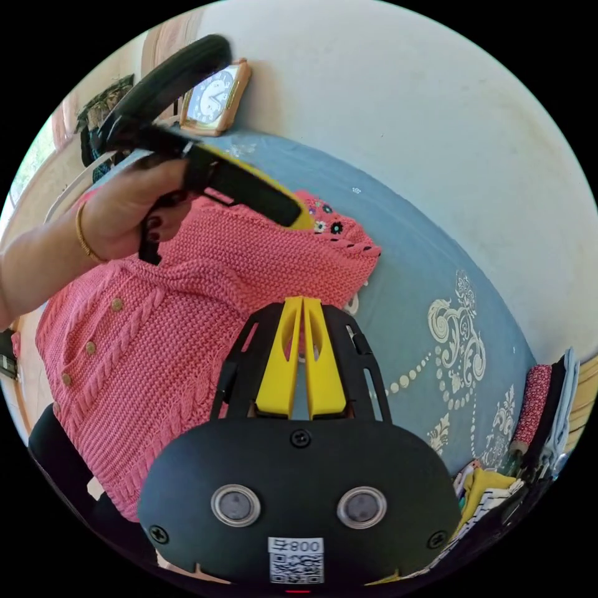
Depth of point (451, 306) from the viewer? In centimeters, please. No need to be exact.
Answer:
Approximately 34 cm
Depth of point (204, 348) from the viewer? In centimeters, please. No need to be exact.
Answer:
Approximately 22 cm
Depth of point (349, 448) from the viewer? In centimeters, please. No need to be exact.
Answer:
Approximately 4 cm
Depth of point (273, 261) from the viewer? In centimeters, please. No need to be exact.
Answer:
Approximately 26 cm
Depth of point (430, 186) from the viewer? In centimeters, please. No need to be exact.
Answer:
Approximately 38 cm
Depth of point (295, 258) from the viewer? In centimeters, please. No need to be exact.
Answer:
Approximately 26 cm
